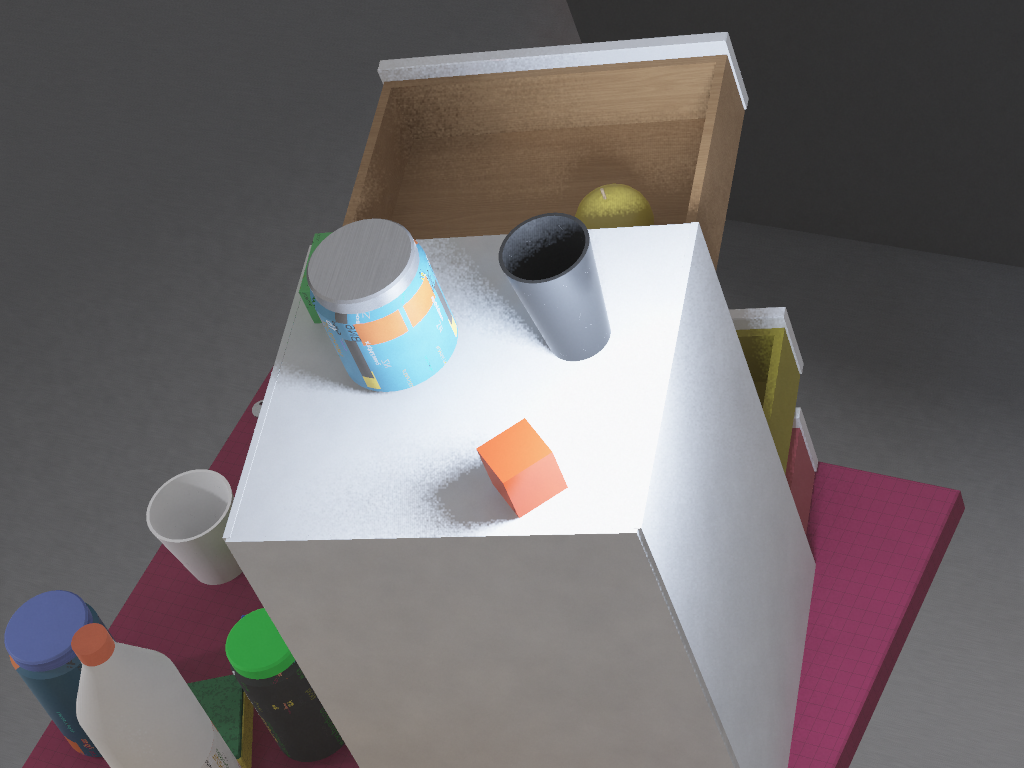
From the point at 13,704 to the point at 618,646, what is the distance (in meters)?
1.814

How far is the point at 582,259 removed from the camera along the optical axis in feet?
6.480

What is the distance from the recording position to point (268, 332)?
4.004 m

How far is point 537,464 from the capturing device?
1.945 meters

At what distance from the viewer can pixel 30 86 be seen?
14.830ft

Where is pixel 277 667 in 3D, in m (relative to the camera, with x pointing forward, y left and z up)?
(2.337, 0.195, -0.236)

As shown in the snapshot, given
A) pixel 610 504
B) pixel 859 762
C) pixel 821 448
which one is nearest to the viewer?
pixel 610 504

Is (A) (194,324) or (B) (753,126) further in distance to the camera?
(A) (194,324)

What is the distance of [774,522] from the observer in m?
2.290

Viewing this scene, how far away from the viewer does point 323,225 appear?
411.5 cm

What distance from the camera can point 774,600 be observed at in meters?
2.280

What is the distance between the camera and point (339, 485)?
6.684 feet

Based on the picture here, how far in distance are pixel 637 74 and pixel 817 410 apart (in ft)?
4.640

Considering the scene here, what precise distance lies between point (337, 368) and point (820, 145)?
1668mm

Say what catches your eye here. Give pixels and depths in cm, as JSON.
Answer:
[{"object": "bottle", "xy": [142, 708], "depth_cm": 220.7}]

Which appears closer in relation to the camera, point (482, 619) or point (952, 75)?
point (482, 619)

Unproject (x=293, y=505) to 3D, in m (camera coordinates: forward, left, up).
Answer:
(2.037, 0.158, -0.088)

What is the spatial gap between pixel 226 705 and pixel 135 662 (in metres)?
0.270
